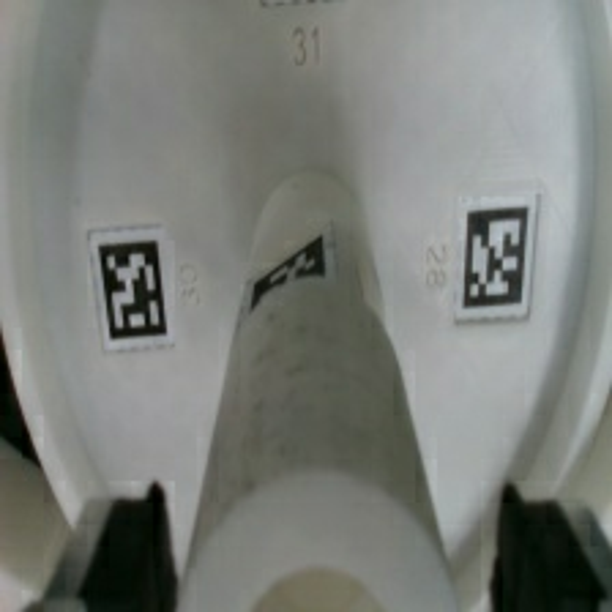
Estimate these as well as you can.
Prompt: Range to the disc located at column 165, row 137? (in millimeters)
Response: Roughly 142 millimeters.

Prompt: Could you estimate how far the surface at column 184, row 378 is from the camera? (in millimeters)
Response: Roughly 161 millimeters.

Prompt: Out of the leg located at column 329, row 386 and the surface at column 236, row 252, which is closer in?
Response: The leg located at column 329, row 386.

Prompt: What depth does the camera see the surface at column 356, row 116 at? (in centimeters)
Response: Roughly 14.1 centimeters.

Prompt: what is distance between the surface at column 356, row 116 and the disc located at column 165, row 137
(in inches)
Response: Roughly 2.5 inches.

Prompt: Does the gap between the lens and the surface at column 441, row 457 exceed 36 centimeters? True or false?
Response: False.

